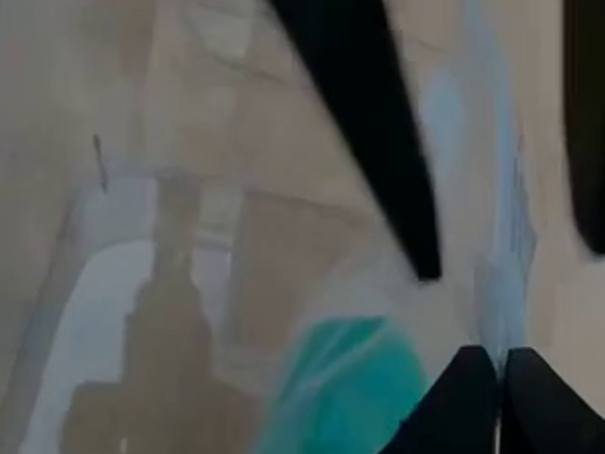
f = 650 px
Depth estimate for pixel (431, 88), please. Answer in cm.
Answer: ~36.2 centimeters
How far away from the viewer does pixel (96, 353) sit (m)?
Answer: ~0.268 meters
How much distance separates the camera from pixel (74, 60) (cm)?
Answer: ~32.6 centimeters
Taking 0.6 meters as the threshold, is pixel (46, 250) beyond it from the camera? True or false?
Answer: False
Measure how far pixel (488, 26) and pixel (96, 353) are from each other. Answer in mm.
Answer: ~291 millimeters
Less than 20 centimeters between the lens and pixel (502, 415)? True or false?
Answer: True
